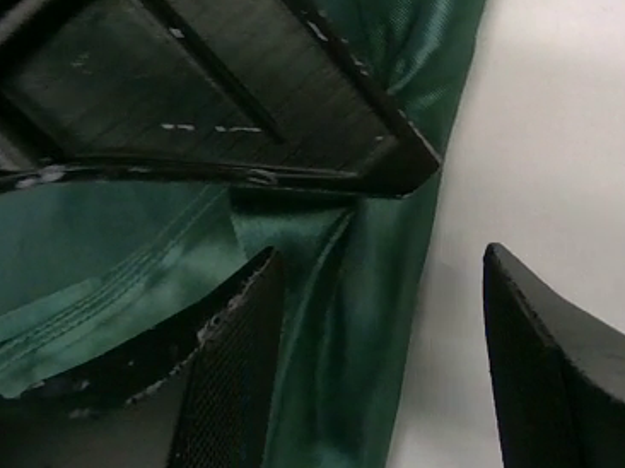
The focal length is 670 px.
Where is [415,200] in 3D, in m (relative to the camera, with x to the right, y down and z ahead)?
(0.027, -0.009, 0.170)

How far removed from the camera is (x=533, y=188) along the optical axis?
15.6 centimetres

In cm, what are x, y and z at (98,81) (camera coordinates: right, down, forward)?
(-4.0, -2.9, 12.9)

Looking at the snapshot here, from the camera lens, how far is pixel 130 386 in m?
0.080

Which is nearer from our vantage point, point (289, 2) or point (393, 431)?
point (289, 2)

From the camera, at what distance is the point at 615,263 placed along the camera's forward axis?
146mm

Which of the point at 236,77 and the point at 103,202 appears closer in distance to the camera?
the point at 236,77

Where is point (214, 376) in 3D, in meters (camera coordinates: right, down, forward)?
(-0.013, 0.019, 0.095)

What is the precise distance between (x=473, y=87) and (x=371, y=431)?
9.1 cm

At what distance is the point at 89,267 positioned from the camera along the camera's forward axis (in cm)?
24.2

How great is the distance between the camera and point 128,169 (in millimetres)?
133

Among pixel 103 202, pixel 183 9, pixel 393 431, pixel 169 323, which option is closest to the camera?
pixel 169 323

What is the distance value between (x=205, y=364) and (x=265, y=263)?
4.7 cm

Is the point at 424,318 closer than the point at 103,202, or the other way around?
the point at 424,318

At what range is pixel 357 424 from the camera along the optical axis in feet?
0.579

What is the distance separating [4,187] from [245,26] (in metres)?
0.053

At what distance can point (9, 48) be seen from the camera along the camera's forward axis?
0.122 m

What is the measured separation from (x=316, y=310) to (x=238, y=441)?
0.236 ft

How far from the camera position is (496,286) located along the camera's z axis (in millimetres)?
130

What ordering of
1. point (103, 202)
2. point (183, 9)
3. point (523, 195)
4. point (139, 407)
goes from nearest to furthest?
point (139, 407), point (183, 9), point (523, 195), point (103, 202)

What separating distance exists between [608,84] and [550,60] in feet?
0.050

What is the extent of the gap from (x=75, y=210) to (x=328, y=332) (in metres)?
0.115

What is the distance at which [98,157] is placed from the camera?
13.1 cm
